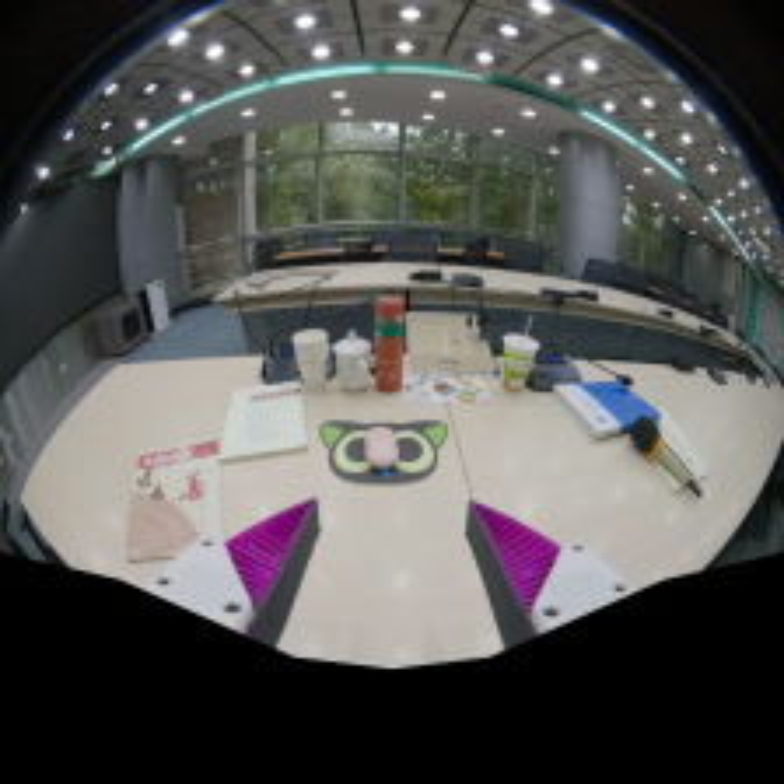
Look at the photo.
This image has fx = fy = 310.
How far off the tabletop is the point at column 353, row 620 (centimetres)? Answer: It's 0.0 cm up.
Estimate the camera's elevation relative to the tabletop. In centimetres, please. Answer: The camera is at 39.3 cm.
